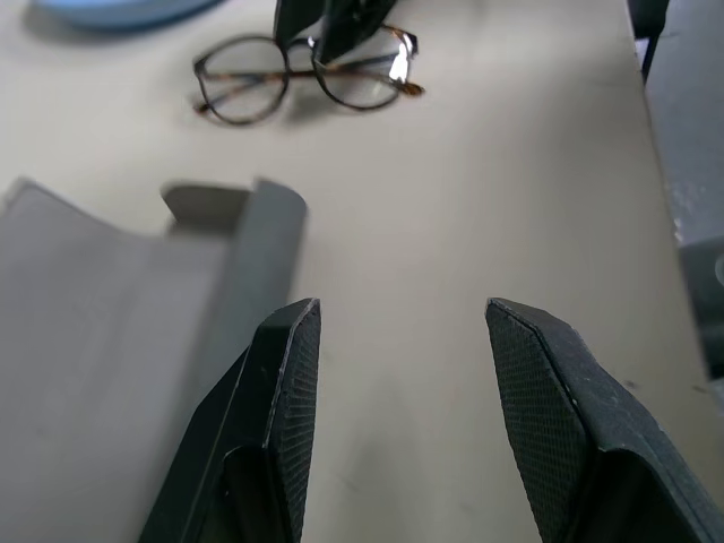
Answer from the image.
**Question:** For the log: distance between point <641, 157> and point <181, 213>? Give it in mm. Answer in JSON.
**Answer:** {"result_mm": 199}

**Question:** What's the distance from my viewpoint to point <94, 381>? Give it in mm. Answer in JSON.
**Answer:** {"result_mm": 156}

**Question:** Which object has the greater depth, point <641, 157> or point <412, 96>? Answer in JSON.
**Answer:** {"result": "point <412, 96>"}

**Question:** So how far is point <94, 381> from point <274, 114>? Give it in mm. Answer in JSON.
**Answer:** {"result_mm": 155}

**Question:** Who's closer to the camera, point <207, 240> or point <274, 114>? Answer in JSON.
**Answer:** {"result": "point <207, 240>"}

